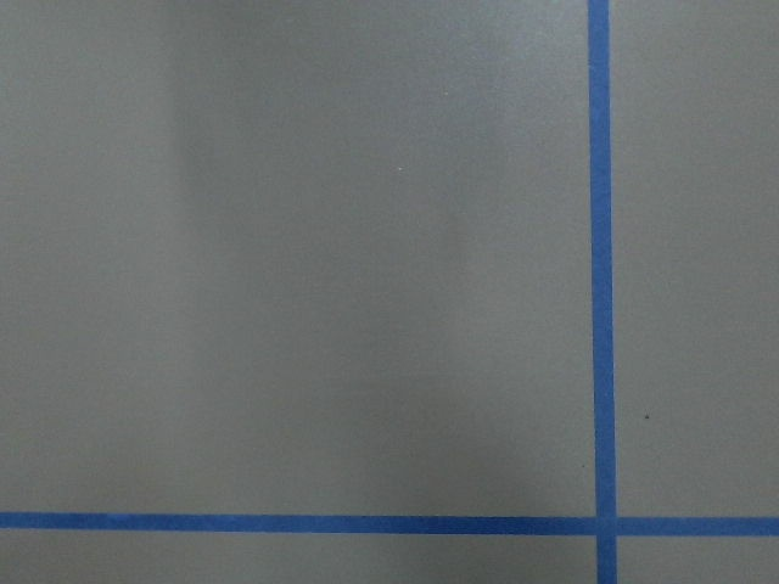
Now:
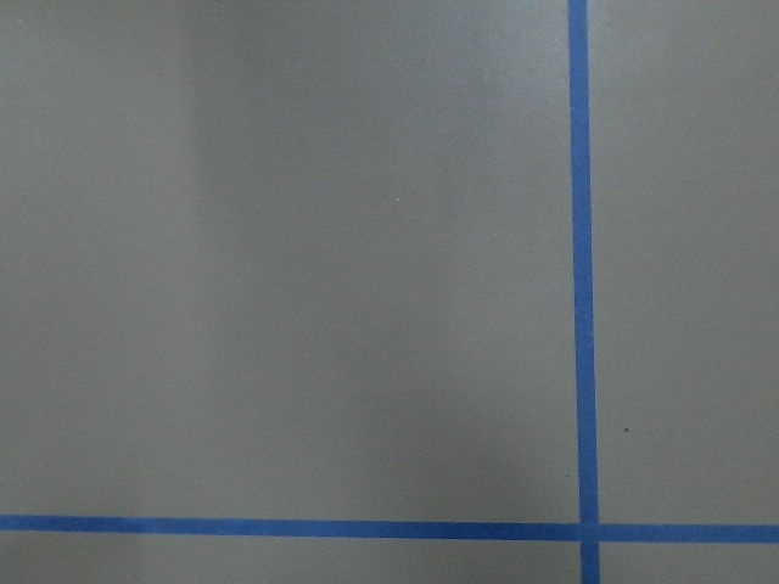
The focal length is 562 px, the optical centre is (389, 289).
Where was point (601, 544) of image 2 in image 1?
[619, 538]
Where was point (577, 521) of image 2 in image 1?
[593, 514]
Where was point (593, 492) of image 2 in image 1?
[610, 483]
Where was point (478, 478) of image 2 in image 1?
[488, 470]
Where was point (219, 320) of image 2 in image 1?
[206, 302]
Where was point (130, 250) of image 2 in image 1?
[107, 226]
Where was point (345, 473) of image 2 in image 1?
[344, 466]
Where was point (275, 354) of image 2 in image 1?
[267, 339]
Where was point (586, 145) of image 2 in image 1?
[606, 108]
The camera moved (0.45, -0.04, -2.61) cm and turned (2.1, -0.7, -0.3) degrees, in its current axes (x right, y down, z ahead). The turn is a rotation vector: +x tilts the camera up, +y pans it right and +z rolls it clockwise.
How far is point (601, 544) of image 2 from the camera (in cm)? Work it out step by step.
In image 1: (619, 538)
Lens distortion: small
Without the rotation = (619, 538) rotated by (-2.1, 0.7, 0.3) degrees = (630, 566)
Disparity in x = 630 - 601 = 29 px
Pixels from centre = 630 - 389 = 241 px
Depth = (focal length × move right - pixels from centre × move ahead) / disparity = (562 × 0.45 - 241 × (-2.61)) / 29 = (252.9 - (-629.01)) / 29 = 881.91 / 29 = 30.4 cm
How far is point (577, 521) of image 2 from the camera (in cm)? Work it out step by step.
In image 1: (593, 514)
Lens distortion: small
Without the rotation = (593, 514) rotated by (-2.1, 0.7, 0.3) degrees = (603, 540)
Disparity in x = 603 - 577 = 26 px
Pixels from centre = 603 - 389 = 214 px
Depth = (focal length × move right - pixels from centre × move ahead) / disparity = (562 × 0.45 - 214 × (-2.61)) / 26 = (252.9 - (-558.54)) / 26 = 811.44 / 26 = 31.2 cm
